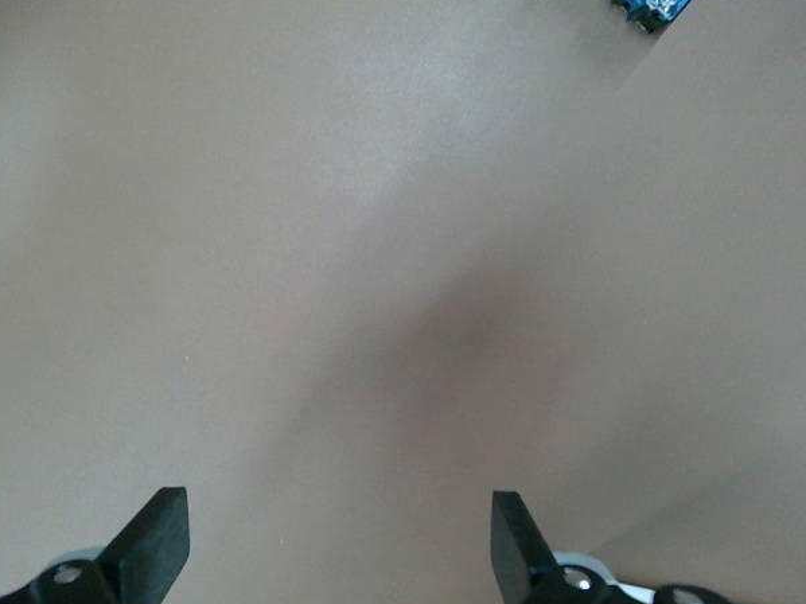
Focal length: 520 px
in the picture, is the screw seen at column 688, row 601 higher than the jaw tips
no
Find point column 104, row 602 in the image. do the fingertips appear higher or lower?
higher
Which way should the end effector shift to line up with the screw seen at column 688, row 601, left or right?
right
